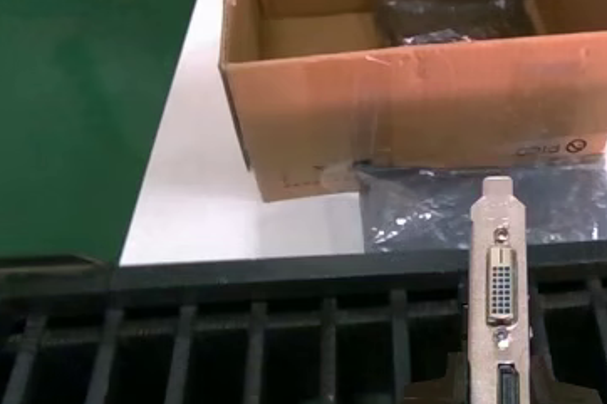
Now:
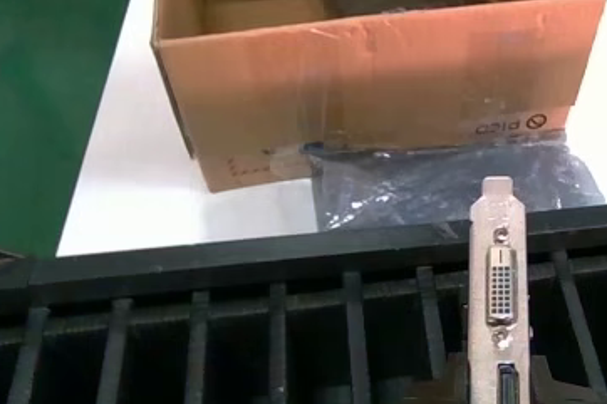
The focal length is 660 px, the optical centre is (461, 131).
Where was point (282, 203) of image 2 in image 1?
[330, 215]
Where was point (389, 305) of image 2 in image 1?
[432, 324]
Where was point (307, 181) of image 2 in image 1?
[354, 196]
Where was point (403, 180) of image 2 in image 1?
[445, 198]
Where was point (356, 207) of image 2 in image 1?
[400, 223]
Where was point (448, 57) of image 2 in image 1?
[494, 85]
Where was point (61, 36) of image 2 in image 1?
[118, 34]
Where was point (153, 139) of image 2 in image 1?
[211, 149]
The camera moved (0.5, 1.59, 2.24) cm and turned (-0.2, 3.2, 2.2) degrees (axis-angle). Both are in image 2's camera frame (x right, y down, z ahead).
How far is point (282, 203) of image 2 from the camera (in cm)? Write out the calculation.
In image 1: (330, 215)
Lens distortion: small
With the camera's turn undone = (330, 215) rotated by (0.2, -3.2, -2.2) degrees = (295, 219)
Disparity in y = 219 - 203 = 16 px
Pixels from centre = 219 - 131 = 88 px
Depth = (focal length × move down - pixels from centre × move ahead) / disparity = (660 × 1.59 - 88 × 2.24) / 16 = (1049.4 - 197.12) / 16 = 852.28 / 16 = 53.3 cm
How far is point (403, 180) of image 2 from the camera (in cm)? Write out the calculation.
In image 1: (445, 198)
Lens distortion: small
With the camera's turn undone = (445, 198) rotated by (0.2, -3.2, -2.2) degrees = (411, 197)
Disparity in y = 197 - 180 = 17 px
Pixels from centre = 197 - 131 = 66 px
Depth = (focal length × move down - pixels from centre × move ahead) / disparity = (660 × 1.59 - 66 × 2.24) / 17 = (1049.4 - 147.84) / 17 = 901.56 / 17 = 53.0 cm
